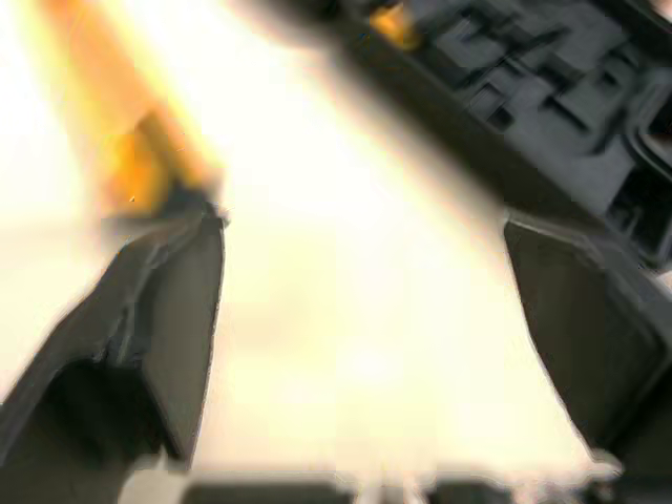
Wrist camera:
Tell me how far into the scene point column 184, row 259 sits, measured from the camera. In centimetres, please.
approx. 7 cm
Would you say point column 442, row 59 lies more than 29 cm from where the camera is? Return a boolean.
false
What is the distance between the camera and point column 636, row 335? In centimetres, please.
approx. 6 cm
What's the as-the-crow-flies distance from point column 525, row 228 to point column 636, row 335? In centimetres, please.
approx. 4 cm
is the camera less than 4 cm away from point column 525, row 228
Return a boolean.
false
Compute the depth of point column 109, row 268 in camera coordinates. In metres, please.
approx. 0.07 m
